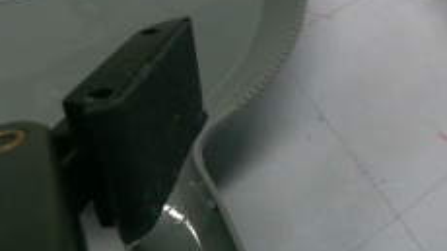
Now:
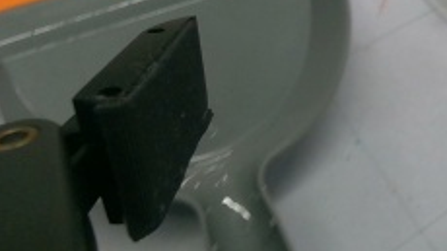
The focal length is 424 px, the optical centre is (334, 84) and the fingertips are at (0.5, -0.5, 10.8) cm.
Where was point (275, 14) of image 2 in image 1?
out of view
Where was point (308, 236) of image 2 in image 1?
[261, 228]
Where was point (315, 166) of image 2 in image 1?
[272, 147]
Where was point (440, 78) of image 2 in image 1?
[412, 47]
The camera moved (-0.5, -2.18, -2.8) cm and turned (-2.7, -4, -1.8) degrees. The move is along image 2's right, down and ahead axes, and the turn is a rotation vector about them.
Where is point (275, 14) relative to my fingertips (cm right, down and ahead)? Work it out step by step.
Match in image 1: out of view, so can't triangulate
Depth ≈ 22.9 cm
Right of the camera = (x - centre x) · depth / focal length = (275 - 334) · 22.9 / 424 = -3.2 cm
Down from the camera = (y - centre y) · depth / focal length = (14 - 84) · 22.9 / 424 = -3.8 cm
From the fingertips = (right, down, depth) - fingertips = (-3.2, -3.8, 22.9) - (0.5, -0.5, 10.8) = (-3.7, -3.3, 12.1) cm
Would the fingertips close on that exact spot? no
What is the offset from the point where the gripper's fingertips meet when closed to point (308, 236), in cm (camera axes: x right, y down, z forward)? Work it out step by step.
Match in image 1: (261, 228)
Lens distortion: small
Corrected for the turn = (261, 228) rotated by (2.7, 4, 1.8) degrees = (288, 203)
Parallax in y = 203 - 236 = -33 px
Pixels from centre = 203 - 84 = 119 px
Depth = (focal length · move down - pixels from centre · move ahead) / parallax = (424 · (-2.18) - 119 · (-2.8)) / (-33) = (-924.32 - (-333.2)) / (-33) = -591.12 / (-33) = 17.9 cm
Right of the camera = (x - centre x) · depth / focal length = (308 - 334) · 17.9 / 424 = -1.1 cm
Down from the camera = (y - centre y) · depth / focal length = (236 - 84) · 17.9 / 424 = 6.4 cm
From the fingertips = (right, down, depth) - fingertips = (-1.1, 6.4, 17.9) - (0.5, -0.5, 10.8) = (-1.6, 6.9, 7.1) cm
Would the fingertips close on that exact spot? no
